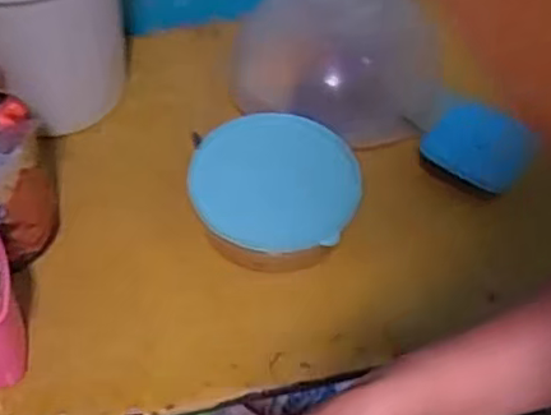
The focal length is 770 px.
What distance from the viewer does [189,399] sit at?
76.8 cm

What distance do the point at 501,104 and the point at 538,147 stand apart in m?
0.075

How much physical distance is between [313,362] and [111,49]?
0.494 meters

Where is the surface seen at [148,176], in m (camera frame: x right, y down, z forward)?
(-0.169, -0.041, 1.009)

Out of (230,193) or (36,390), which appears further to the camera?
(230,193)

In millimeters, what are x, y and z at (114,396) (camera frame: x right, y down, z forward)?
(-165, 193, 773)

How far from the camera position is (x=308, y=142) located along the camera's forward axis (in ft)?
3.048

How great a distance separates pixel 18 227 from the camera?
838 millimetres

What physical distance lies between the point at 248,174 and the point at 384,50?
285mm

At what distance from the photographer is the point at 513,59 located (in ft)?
3.591

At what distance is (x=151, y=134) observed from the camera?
103.6 centimetres

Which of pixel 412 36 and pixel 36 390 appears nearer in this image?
pixel 36 390

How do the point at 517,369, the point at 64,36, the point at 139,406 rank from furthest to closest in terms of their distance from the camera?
1. the point at 64,36
2. the point at 139,406
3. the point at 517,369

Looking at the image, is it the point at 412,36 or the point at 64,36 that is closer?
the point at 64,36

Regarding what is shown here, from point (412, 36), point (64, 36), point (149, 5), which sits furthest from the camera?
point (149, 5)

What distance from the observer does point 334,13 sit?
1.011 meters

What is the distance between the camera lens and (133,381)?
78.7cm

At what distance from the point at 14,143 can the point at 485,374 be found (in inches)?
20.71

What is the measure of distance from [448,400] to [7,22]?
25.42 inches

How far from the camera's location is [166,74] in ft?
3.494

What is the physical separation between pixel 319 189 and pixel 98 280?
291mm

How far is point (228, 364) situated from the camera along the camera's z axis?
2.640ft

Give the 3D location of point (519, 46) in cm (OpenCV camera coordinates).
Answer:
(34.5, -22.8, 111.7)
